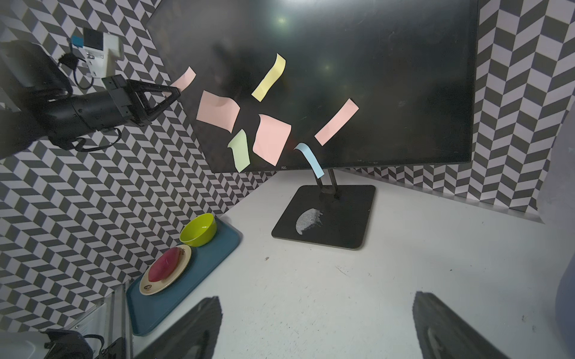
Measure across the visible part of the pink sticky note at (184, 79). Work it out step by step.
Actual size ≈ 4.8 cm
Edge pixels: (177, 87), (193, 71)
Size in the image = √((193 − 177)² + (87 − 71)²) = 23 px
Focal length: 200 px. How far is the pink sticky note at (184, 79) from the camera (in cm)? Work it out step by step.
Distance = focal length × actual size / size in the image = 200 × 4.8 / 23 = 41.7 cm
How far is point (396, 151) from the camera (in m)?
0.274
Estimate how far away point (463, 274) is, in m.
0.344
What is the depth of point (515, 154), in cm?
37.1
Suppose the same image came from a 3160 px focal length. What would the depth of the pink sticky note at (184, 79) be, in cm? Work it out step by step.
Distance = focal length × actual size / size in the image = 3160 × 4.8 / 23 = 659.5 cm
